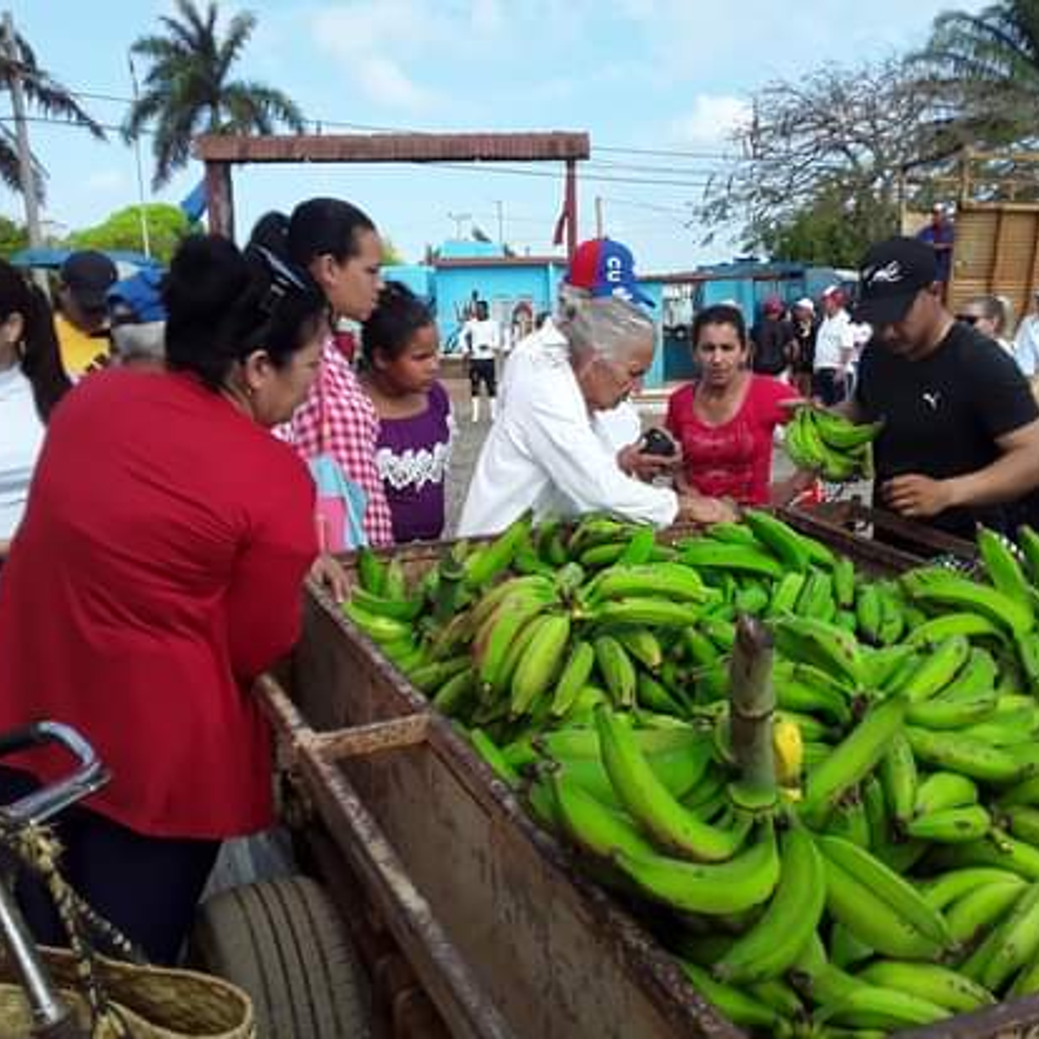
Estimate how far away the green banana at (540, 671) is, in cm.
213.3
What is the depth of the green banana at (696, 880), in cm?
133.8
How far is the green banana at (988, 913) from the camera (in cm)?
160.0
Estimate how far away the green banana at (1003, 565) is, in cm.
252.7
